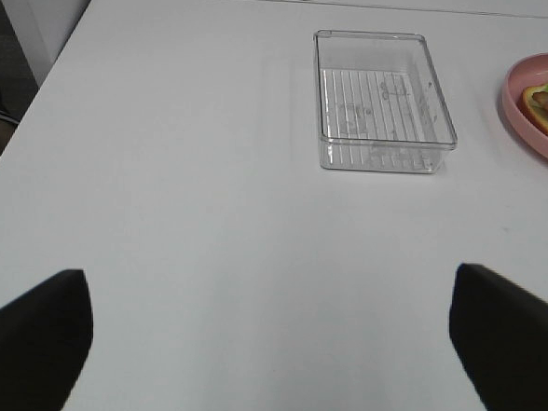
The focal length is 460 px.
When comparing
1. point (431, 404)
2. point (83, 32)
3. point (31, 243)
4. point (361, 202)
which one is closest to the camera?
point (431, 404)

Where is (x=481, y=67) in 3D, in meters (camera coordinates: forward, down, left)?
(0.601, -0.181, -0.272)

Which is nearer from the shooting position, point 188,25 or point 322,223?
point 322,223

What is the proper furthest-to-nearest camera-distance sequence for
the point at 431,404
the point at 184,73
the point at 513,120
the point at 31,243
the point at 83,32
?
1. the point at 83,32
2. the point at 184,73
3. the point at 513,120
4. the point at 31,243
5. the point at 431,404

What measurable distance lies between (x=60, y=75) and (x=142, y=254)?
28.0 cm

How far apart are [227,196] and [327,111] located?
17.2 cm

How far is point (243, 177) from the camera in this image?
465 millimetres

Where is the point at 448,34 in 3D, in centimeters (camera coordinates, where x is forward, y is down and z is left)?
(64.4, -24.1, -24.7)

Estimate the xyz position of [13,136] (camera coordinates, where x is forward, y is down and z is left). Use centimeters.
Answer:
(48.0, -7.2, 27.2)

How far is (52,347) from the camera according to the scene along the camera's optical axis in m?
0.10

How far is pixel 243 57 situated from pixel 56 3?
24.0 centimetres

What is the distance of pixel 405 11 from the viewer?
0.68 meters

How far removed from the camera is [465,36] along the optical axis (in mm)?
643

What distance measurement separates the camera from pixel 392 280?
1.325ft

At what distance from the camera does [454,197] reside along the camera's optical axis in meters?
0.47

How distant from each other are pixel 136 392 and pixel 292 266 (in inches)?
6.09

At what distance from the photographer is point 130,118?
507mm

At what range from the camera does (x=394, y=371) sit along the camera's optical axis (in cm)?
35.6

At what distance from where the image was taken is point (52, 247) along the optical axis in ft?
1.32

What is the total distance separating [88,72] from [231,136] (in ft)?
0.67

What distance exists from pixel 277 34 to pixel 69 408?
0.50 m

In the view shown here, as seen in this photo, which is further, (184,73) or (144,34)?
(144,34)

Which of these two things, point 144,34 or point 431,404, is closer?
point 431,404
